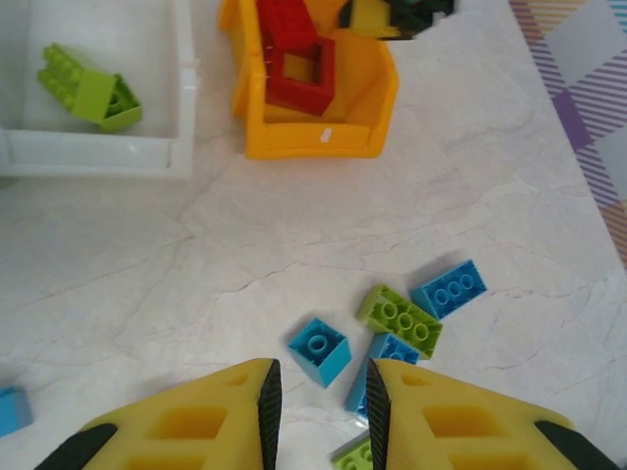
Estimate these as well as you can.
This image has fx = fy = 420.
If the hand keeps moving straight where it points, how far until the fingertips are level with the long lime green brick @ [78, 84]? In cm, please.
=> 19.9 centimeters from the fingertips.
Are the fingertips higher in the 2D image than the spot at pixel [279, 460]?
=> Yes.
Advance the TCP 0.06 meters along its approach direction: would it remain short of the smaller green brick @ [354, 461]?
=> yes
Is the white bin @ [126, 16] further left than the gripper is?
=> yes
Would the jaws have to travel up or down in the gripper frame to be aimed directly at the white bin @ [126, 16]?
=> To aim directly at the white bin @ [126, 16], the end effector must shift, in its own frame, up.
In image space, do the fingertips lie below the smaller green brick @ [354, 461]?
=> No.
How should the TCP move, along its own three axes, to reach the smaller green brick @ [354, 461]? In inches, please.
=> Using the gripper's own axes, the move from the fingertips to the smaller green brick @ [354, 461] is 0.9 inches to the right, 8.1 inches down and 4.7 inches forward.
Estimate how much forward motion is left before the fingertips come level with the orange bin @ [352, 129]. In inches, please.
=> It's 10.7 inches.
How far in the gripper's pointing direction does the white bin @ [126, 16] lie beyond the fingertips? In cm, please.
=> Around 31.6 centimeters forward.
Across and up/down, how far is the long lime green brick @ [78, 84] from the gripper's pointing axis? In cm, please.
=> Move the gripper 15.0 centimeters to the left and 3.8 centimeters up.
